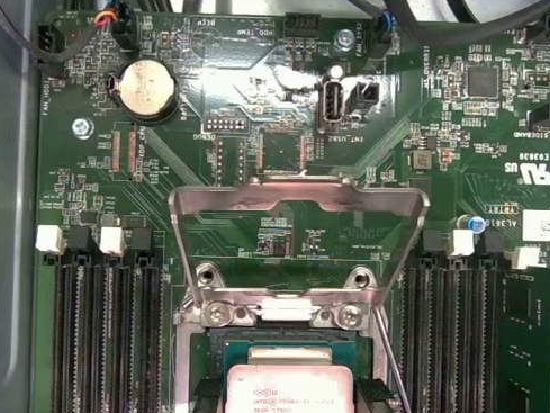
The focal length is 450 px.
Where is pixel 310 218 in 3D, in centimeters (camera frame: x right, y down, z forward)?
(1.3, 0.5, 16.5)

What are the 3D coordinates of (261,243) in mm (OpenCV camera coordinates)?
(-5, 14, 164)

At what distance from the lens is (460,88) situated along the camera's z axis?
0.17 meters

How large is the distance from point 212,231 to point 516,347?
0.11 m

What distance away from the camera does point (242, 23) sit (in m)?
0.17

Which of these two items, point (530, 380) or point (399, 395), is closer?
point (530, 380)

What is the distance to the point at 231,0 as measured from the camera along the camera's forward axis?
0.18m

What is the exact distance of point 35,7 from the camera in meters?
0.16

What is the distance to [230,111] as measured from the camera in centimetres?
16.6

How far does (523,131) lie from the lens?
0.17 metres

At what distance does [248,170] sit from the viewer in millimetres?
165

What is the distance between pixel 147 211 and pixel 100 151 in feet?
0.09

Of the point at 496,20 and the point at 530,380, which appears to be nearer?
the point at 530,380

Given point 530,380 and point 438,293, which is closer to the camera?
point 530,380

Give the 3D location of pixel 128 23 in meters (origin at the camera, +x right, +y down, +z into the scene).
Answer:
(-0.051, -0.064, 0.155)

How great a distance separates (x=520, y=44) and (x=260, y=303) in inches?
5.45

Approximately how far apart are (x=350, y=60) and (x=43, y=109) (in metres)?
0.12

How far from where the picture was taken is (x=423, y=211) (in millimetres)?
166

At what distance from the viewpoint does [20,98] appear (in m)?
0.16

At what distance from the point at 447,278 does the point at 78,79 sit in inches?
6.07
